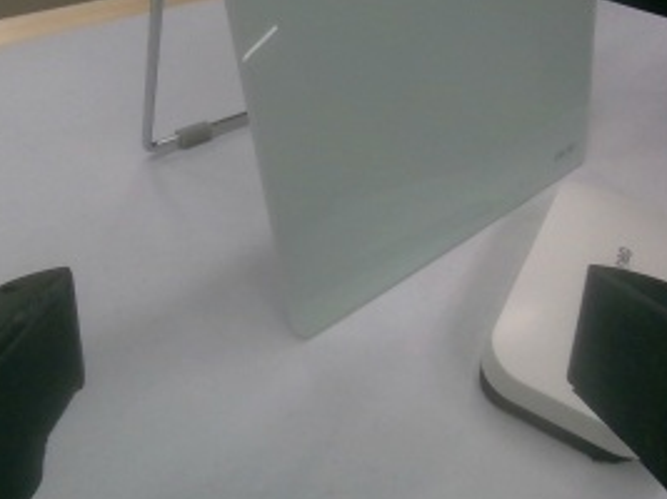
Q1. Looking at this photo, is pixel (56, 123) or pixel (455, 465) farther from where the picture was taken? Tell me briefly.
A1. That's pixel (56, 123).

Q2. What's the distance between pixel (455, 465) and pixel (490, 288)? Use mm. A rough figure will do. Tell me briefly.
A2. Close to 87 mm.

Q3. Depth estimate for pixel (348, 200), please. Use mm. A rough figure will do. Tell me briefly.
A3. The depth is 205 mm.

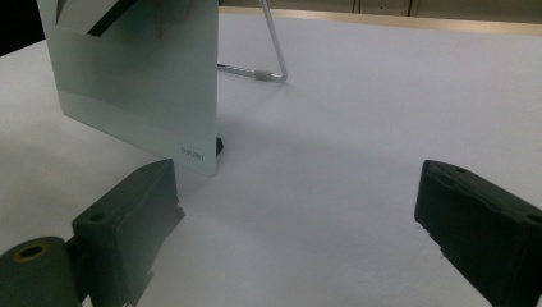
Q4. Looking at this photo, is pixel (90, 65) or pixel (480, 46) farther from where the picture was taken? Tell me briefly.
A4. That's pixel (480, 46).

Q5. What's the distance between pixel (191, 41) and pixel (83, 182)? Use mm. A rough figure will do. Tell me briefly.
A5. Close to 138 mm.

Q6. Depth estimate for pixel (122, 241), please. Use mm. A rough figure will do. Tell me briefly.
A6. The depth is 64 mm.

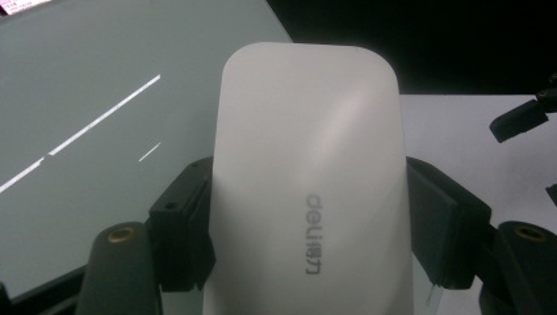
Q7. What's the distance between the white eraser near (309, 171) and pixel (486, 218)? Use mm. A rough figure will do. Tell me briefly.
A7. Close to 45 mm.

Q8. Depth estimate for the white eraser near (309, 171), please. Use mm. A rough figure will do. Tell me briefly.
A8. The depth is 84 mm.

